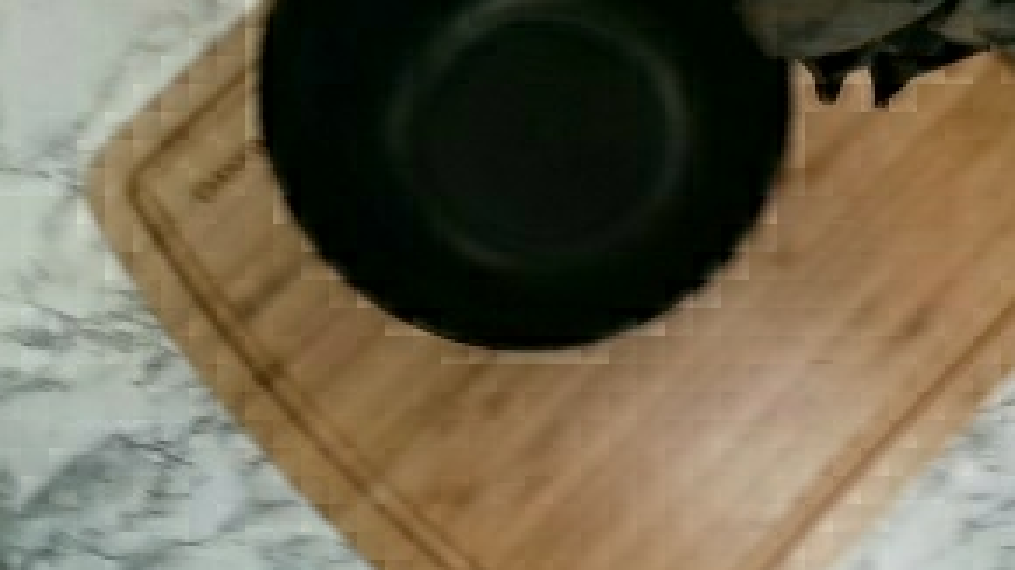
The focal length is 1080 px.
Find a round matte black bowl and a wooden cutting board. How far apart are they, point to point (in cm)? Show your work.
Round matte black bowl: at (523, 99), depth: about 40.3 cm
Wooden cutting board: at (603, 498), depth: about 38.6 cm
Offset in the image plane: about 14.9 cm
Depth offset = 40.3 - 38.6 = 1.7 cm
Straight-line distance = sqrt(offset in the image plane^2 + depth offset^2) = sqrt(14.9^2 + 1.7^2) = 15.0 cm
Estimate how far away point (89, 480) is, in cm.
40.4
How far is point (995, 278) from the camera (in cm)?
39.9
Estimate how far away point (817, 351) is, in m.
0.40
